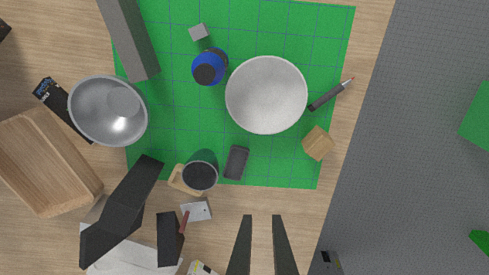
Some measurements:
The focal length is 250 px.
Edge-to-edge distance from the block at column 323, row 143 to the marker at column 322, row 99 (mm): 33
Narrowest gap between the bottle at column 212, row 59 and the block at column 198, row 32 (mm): 20
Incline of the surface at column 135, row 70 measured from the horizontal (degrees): 0
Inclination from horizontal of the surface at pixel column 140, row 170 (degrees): 90
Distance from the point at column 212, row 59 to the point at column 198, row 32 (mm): 74
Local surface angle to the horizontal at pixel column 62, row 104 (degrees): 16
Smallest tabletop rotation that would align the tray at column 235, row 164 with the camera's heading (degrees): 13
